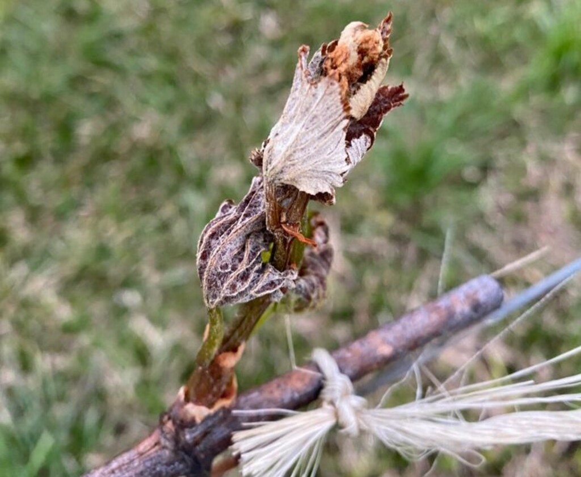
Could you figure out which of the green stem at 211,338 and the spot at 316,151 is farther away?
green stem at 211,338
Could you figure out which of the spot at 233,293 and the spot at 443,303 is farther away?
spot at 443,303
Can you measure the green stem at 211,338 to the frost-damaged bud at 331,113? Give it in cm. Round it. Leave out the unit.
6
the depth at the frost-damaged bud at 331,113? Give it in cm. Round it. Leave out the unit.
16
